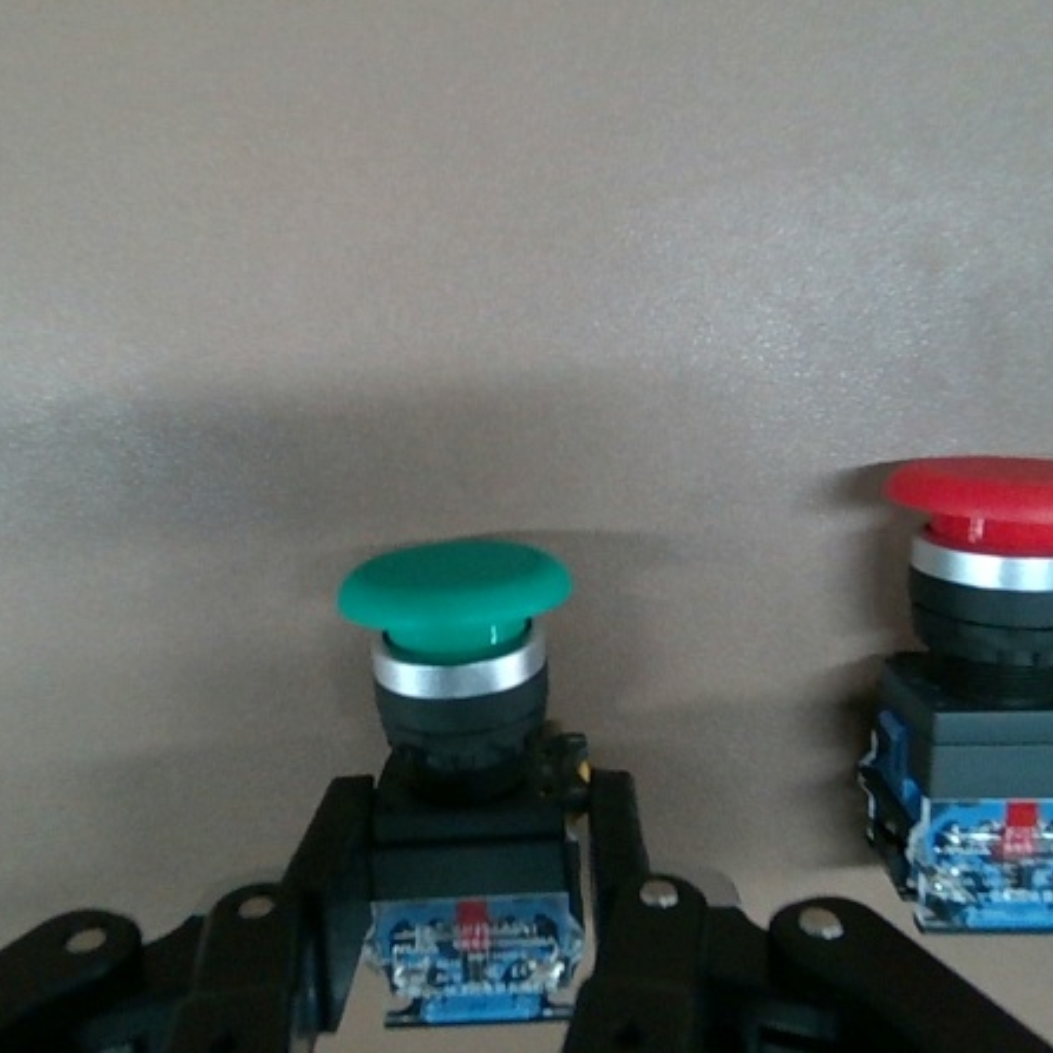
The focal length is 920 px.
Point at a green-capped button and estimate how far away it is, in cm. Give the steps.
Pixel: (452, 603)
Endpoints: (338, 603), (560, 603)
Size in the image = 560 − 338 = 222 px
True size ≈ 3.7 cm
Distance = focal length × true size ÷ size in the image = 920 × 3.7 ÷ 222 = 15.3 cm
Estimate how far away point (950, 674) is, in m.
0.15
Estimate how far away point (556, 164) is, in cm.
16.7
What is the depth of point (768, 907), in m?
0.18
